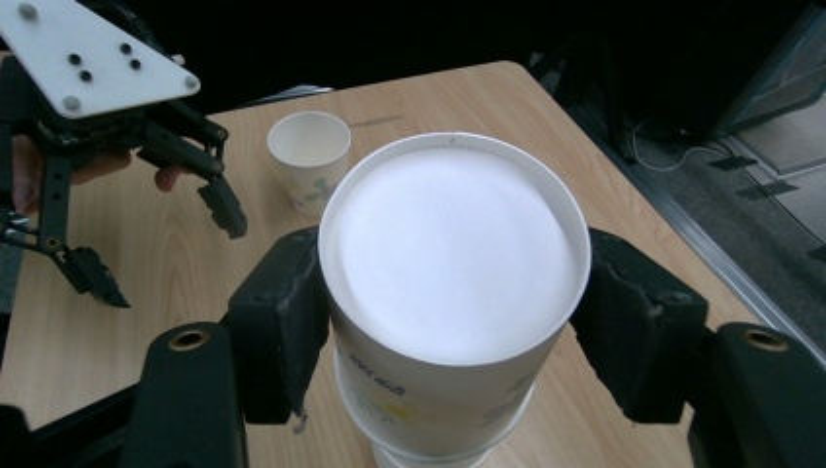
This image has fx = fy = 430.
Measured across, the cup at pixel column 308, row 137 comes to 2 inches.
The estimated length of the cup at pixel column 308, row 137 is 4 inches.
